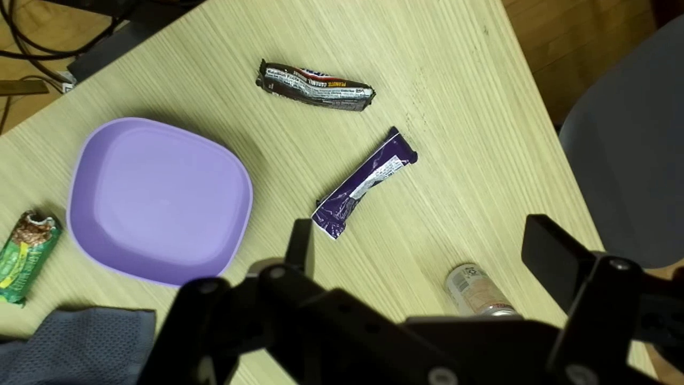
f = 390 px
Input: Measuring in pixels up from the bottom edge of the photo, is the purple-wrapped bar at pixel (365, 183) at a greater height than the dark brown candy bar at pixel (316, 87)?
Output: no
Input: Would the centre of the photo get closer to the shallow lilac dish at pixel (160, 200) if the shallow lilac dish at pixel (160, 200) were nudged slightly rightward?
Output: yes
